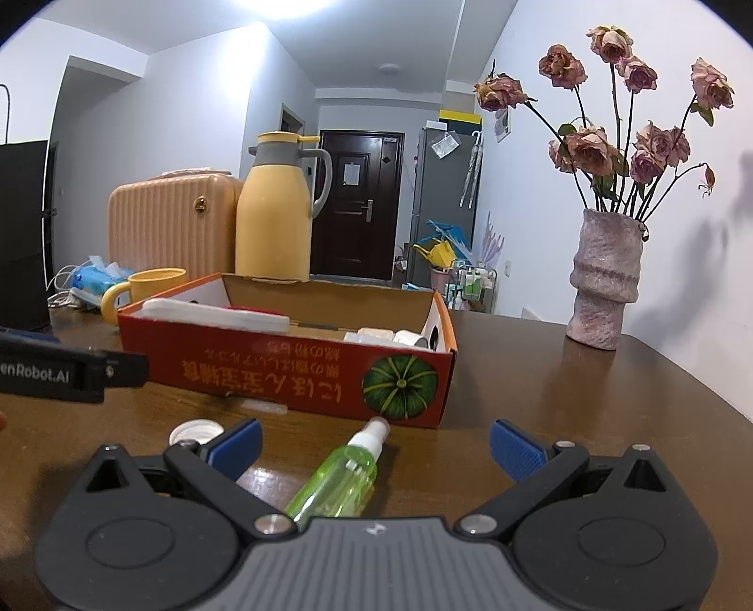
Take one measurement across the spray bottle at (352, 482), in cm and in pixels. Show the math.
Physical size ≈ 3.2 cm
Edge pixels: (325, 459), (369, 496)
Size in pixels = sqrt((369 - 325)^2 + (496 - 459)^2) = 57 px
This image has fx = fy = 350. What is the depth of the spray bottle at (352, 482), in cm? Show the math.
Distance = focal length * physical size / size in pixels = 350 * 3.2 / 57 = 19.6 cm
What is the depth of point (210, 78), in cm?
214.9
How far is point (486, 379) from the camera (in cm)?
38.7
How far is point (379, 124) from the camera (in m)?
4.091
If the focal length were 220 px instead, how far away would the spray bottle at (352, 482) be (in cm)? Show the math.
Distance = focal length * physical size / size in pixels = 220 * 3.2 / 57 = 12.4 cm
